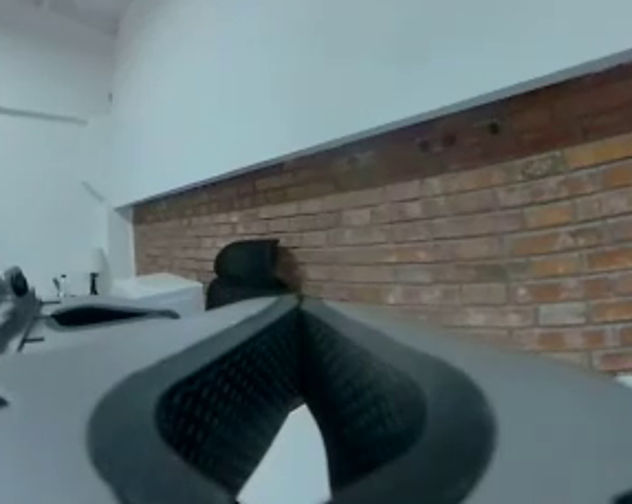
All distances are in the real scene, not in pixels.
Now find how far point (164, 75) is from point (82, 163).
1.11 m
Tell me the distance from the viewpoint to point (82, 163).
2.09 m
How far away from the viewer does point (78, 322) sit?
0.24 m
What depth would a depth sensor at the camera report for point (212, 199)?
1.53 m
